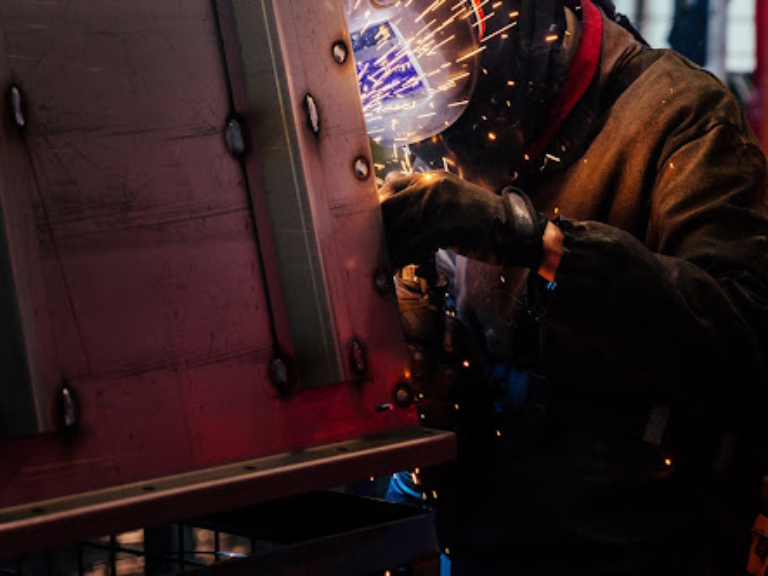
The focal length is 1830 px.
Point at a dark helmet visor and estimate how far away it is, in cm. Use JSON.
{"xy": [413, 58], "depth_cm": 200.6}
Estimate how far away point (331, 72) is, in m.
1.640
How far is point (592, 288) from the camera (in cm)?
177.2
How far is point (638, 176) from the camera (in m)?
1.969
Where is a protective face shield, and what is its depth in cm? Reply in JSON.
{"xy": [451, 21], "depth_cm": 199.2}
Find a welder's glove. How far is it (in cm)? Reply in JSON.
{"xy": [458, 221], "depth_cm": 172.8}
